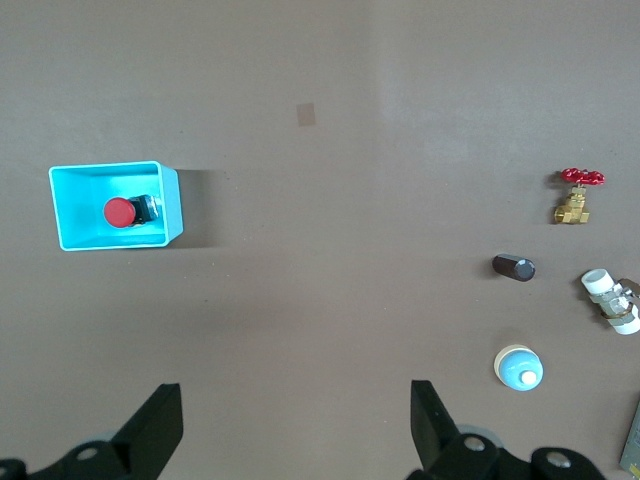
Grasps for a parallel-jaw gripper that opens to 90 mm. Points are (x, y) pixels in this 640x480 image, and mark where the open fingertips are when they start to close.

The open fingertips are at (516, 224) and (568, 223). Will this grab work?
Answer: No

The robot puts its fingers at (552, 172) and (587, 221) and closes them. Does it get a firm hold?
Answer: No

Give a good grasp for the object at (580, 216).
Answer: [[556, 186], [588, 207]]

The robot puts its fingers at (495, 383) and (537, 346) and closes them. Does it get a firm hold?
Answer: Yes

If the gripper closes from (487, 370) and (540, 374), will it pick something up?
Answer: Yes

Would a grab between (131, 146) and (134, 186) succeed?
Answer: Yes

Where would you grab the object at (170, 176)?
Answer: [[117, 157], [120, 178]]

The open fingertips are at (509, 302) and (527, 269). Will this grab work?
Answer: No

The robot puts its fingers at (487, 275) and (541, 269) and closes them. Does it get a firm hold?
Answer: Yes

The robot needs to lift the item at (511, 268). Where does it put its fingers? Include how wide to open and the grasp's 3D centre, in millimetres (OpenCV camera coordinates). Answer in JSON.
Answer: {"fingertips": [[503, 283], [522, 249]], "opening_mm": 52, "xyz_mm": [257, 30, 524]}

